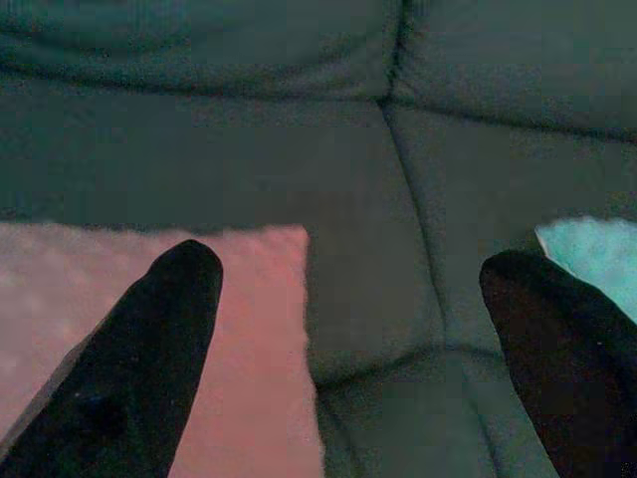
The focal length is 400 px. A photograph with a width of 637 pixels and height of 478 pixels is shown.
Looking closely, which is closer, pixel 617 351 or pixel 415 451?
pixel 617 351

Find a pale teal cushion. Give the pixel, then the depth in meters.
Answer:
[586,249], 0.338 meters

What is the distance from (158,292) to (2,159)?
0.275m

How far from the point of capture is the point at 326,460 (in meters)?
0.231

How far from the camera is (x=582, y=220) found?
0.367m

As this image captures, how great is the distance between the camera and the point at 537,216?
38.7 centimetres

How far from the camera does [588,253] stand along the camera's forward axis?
335 mm

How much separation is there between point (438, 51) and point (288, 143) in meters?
0.210

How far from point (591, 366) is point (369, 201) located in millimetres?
293

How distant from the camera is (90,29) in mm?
300

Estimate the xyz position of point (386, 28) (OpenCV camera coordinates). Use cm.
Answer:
(6.7, -20.3, 39.0)

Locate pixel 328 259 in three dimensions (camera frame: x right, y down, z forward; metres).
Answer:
(0.008, 0.018, 0.307)

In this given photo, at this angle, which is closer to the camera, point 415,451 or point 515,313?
point 515,313

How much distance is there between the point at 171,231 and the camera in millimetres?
272

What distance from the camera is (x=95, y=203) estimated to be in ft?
0.874

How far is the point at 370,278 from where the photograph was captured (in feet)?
1.026

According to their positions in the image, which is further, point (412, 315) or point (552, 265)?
point (412, 315)

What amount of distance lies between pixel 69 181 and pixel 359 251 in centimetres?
21.4
